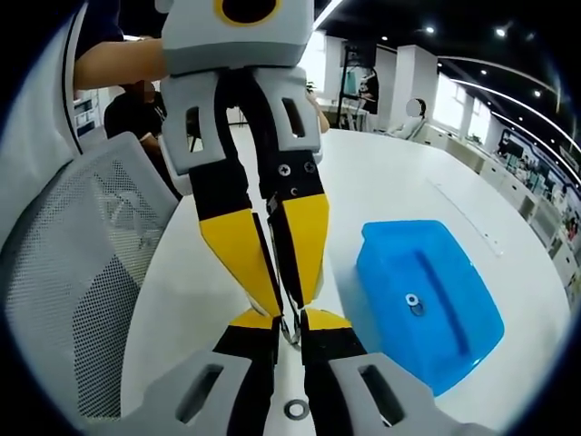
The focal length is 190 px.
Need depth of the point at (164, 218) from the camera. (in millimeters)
roughly 268 mm
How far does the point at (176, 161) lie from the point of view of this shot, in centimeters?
roughly 6.6 cm
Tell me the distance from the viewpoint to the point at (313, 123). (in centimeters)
roughly 8.8 cm
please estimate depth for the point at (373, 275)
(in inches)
roughly 6.4 in
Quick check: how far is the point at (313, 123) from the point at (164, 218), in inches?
roughly 11.4 in
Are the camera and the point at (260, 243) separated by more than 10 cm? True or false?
false
